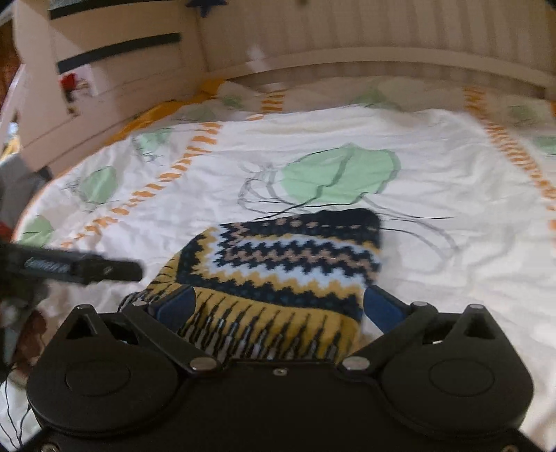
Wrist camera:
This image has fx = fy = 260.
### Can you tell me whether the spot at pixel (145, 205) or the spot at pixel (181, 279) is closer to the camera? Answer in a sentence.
The spot at pixel (181, 279) is the nearer one.

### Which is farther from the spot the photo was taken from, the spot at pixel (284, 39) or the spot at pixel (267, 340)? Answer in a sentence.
The spot at pixel (284, 39) is deeper.

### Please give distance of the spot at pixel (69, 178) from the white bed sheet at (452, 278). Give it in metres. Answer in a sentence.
My estimate is 0.91 m.

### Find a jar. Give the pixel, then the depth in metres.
I don't see a jar.

